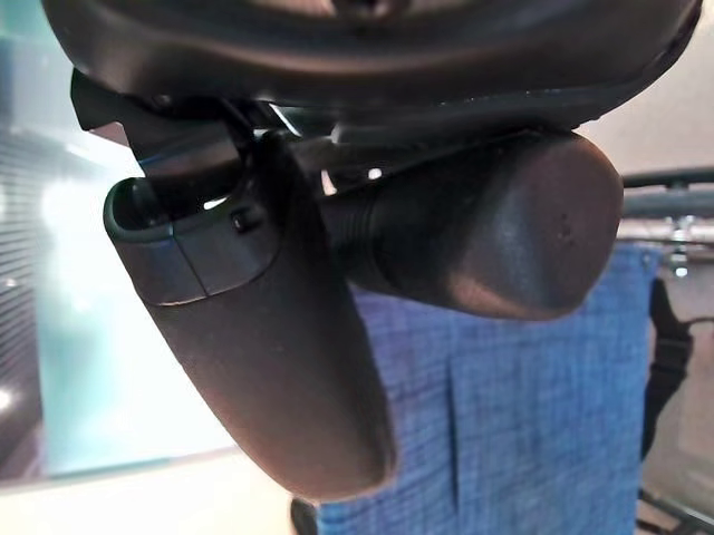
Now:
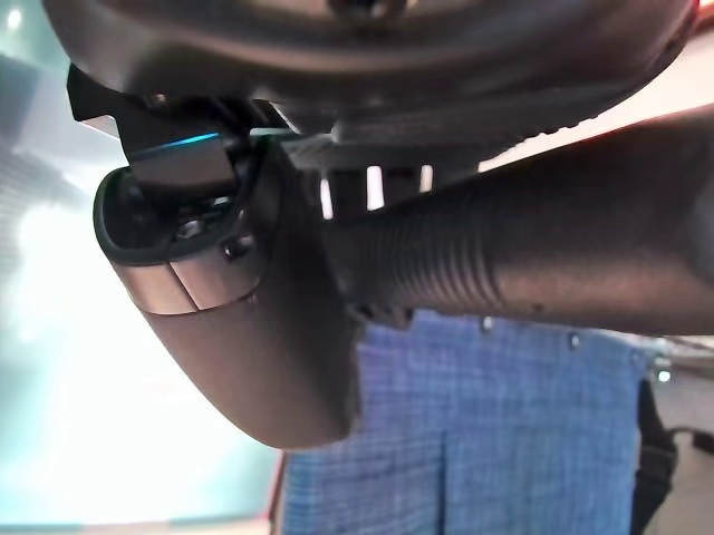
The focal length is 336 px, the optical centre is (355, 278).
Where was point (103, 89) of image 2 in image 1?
on the gripper
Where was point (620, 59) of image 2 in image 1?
on the gripper
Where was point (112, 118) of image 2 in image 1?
on the gripper
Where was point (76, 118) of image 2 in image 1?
on the gripper
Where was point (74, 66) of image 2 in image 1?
on the gripper
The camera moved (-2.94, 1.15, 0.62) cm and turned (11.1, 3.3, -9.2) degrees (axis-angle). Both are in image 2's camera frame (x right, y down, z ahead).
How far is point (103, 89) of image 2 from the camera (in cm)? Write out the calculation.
Match in image 1: it moves with the camera, so can't triangulate
Depth by eye ~ 4.7 cm
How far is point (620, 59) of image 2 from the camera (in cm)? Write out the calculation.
Match in image 1: it moves with the camera, so can't triangulate
Depth by eye ~ 4.3 cm
